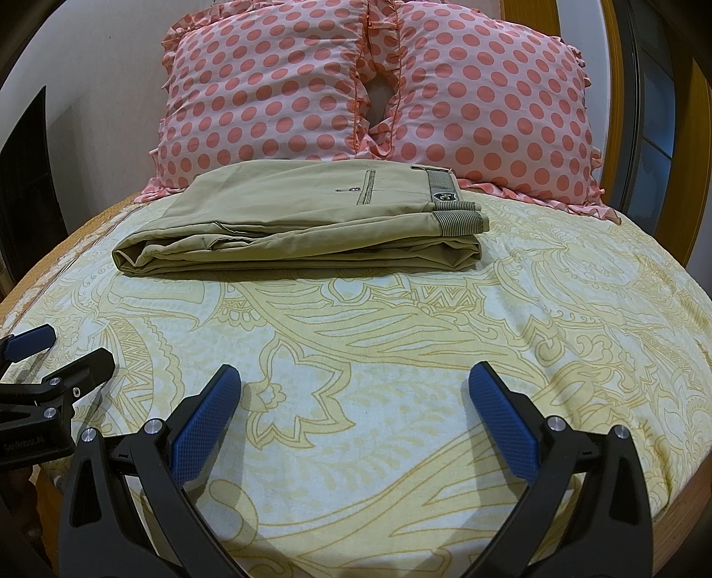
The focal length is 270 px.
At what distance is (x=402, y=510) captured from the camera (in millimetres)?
71

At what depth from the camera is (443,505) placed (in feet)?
0.23

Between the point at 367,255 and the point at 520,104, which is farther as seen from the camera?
the point at 520,104

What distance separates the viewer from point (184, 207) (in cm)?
26.2

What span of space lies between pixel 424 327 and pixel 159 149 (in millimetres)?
587

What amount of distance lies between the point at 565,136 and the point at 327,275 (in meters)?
0.45

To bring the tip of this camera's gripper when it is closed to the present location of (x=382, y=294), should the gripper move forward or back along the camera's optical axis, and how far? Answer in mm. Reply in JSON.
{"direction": "forward", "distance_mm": 36}

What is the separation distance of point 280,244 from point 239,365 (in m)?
0.08

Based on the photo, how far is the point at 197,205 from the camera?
271 mm

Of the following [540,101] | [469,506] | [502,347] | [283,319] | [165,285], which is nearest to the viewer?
[469,506]

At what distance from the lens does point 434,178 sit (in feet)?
0.95

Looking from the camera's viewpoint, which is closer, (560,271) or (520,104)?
(560,271)

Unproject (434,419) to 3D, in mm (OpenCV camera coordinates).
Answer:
(32, 52, 100)

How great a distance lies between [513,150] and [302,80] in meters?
0.35

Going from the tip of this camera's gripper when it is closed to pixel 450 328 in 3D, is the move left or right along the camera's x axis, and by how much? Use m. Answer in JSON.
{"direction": "right", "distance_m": 0.049}

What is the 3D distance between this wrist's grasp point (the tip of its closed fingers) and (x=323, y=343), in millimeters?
21

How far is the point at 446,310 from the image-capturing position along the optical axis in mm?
153

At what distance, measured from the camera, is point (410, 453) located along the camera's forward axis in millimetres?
89

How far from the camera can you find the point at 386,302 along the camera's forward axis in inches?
6.25

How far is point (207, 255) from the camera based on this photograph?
0.17 metres

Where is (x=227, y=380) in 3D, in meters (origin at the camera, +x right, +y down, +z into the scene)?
(-0.051, 0.035, 0.096)

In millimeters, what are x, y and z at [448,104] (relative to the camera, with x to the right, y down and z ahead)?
(138, -281, 326)

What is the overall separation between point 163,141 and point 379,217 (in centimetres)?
50.8

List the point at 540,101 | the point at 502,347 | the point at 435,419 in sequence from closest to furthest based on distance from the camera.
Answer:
the point at 435,419, the point at 502,347, the point at 540,101

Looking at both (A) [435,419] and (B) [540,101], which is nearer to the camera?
(A) [435,419]

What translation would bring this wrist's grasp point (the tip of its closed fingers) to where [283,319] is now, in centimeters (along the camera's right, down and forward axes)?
(-4.2, -2.1, 1.9)

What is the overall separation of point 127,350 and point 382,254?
0.586 ft
